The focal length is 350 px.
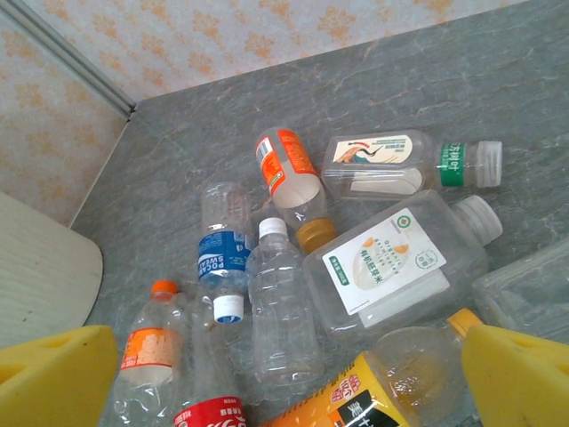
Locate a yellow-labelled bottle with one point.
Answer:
(356, 400)

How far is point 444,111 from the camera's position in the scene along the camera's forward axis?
1.285ft

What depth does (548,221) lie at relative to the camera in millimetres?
289

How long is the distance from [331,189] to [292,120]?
0.18 m

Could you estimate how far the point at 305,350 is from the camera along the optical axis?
0.29m

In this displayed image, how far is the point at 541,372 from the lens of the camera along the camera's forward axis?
0.218 ft

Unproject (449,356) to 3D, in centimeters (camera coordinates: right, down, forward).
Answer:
(11.4, 10.3, 24.3)

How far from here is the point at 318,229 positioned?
1.137 feet

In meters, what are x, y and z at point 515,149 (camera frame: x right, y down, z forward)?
(0.219, -0.059, 0.333)

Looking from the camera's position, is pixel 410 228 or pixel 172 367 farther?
pixel 172 367

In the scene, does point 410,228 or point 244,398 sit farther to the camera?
point 244,398

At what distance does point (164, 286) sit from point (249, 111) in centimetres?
30.8

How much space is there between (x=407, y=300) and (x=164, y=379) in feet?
0.84

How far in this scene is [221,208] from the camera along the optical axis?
1.308 feet

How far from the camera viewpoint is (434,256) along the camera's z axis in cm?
26.8

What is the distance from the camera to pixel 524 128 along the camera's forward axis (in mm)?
338

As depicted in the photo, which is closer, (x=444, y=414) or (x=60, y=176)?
(x=444, y=414)

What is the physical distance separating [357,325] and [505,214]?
16.7cm
